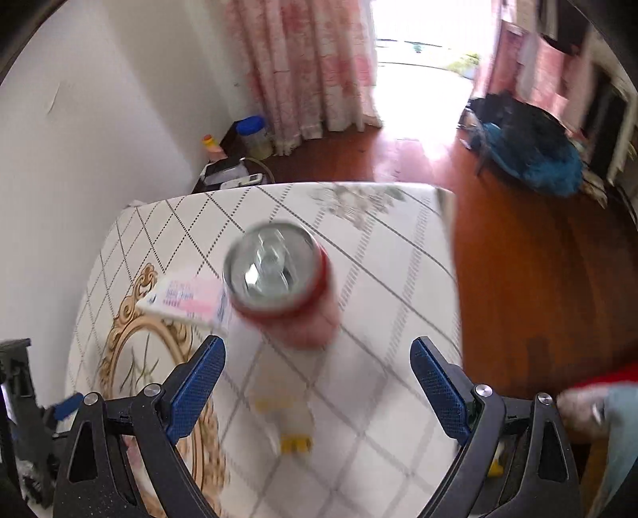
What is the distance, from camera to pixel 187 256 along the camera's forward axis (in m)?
0.28

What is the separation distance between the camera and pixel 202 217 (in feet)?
1.00

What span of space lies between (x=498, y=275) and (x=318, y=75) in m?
1.01

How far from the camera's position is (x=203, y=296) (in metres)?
0.21

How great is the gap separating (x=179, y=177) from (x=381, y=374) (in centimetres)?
94.8

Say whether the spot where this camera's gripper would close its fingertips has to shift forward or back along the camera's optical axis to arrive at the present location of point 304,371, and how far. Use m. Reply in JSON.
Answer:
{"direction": "forward", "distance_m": 0.075}

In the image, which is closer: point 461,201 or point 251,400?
point 251,400

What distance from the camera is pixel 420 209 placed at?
10.42 inches

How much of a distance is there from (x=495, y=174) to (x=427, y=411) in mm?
1079

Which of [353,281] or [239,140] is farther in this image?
[239,140]

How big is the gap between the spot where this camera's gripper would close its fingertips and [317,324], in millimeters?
20

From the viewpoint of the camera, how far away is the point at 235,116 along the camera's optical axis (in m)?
1.08

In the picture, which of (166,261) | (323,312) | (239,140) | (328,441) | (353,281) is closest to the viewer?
(323,312)

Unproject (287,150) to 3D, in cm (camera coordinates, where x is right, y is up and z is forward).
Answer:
(-13.2, 52.7, 98.3)

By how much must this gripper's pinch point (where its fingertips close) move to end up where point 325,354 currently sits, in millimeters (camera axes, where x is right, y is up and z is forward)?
(6, -38, 79)

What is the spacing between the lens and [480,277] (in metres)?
0.64

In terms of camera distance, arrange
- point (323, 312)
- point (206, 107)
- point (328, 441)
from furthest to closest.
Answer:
point (206, 107) > point (328, 441) > point (323, 312)

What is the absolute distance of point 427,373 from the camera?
0.290ft

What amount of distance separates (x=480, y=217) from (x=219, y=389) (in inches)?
35.96

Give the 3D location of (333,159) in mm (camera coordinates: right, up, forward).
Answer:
(65, 460, 952)

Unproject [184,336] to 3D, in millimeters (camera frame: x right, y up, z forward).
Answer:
(-145, -72, 234)

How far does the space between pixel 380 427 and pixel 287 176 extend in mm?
943

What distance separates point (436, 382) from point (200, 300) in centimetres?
20.6

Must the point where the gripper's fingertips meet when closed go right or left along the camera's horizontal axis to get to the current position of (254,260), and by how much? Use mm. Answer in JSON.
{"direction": "left", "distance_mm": 35}

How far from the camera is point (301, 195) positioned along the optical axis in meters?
0.30

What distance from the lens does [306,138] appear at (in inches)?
40.30

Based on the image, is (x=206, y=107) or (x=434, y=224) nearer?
(x=434, y=224)
